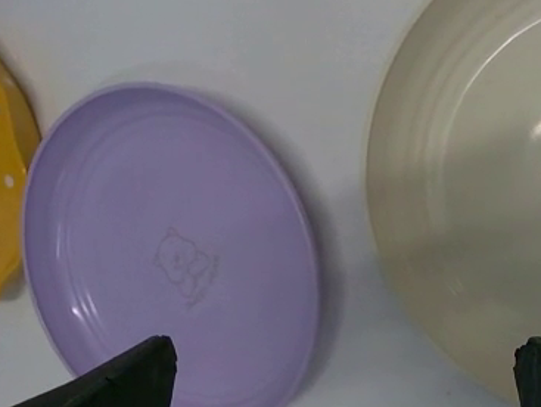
How much farther point (x=339, y=406) is than point (x=479, y=261) from the camera: 53 mm.
The camera's distance to point (x=326, y=367) comes out to 300 mm.
Relative to the camera, point (x=529, y=208) sits at a depth of 234 mm.
Along the camera's viewing axis, point (x=394, y=18) is 260 mm out.
